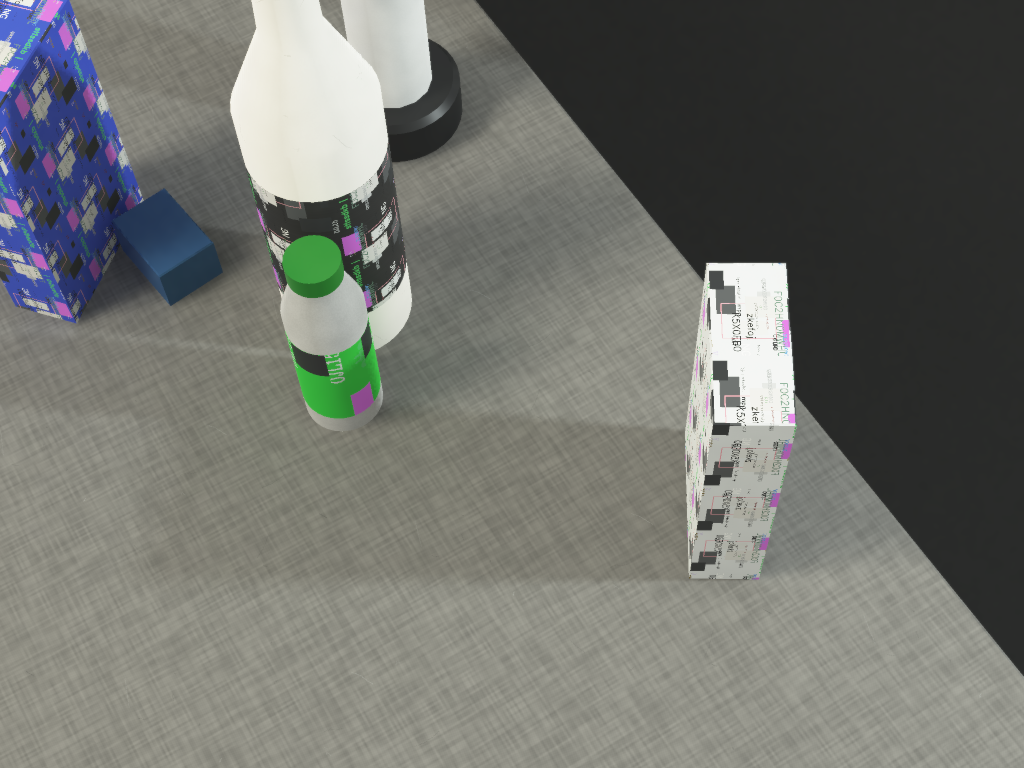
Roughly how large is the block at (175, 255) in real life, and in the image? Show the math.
Actual size ≈ 6.2 cm
Edges: (134, 207), (201, 285)
Size in pixels = sqrt((201 - 134)^2 + (285 - 207)^2) = 103 px
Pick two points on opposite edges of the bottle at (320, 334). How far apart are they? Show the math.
Actual size ≈ 4.4 cm
Edges: (288, 342), (369, 324)
Size in pixels = sqrt((369 - 288)^2 + (342 - 324)^2) = 83 px
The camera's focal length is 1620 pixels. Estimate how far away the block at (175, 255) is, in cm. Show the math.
Distance from the camera = focal length * actual size / size in pixels = 1620 * 6.2 / 103 = 97.5 cm
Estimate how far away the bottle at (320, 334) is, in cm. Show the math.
Distance from the camera = focal length * actual size / size in pixels = 1620 * 4.4 / 83 = 85.9 cm
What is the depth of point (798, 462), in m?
0.911
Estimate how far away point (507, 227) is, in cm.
100.0
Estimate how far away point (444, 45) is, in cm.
107.8
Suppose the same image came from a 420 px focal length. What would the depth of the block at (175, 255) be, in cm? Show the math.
Distance from the camera = focal length * actual size / size in pixels = 420 * 6.2 / 103 = 25.3 cm
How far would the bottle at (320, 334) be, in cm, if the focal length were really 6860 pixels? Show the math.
Distance from the camera = focal length * actual size / size in pixels = 6860 * 4.4 / 83 = 363.7 cm
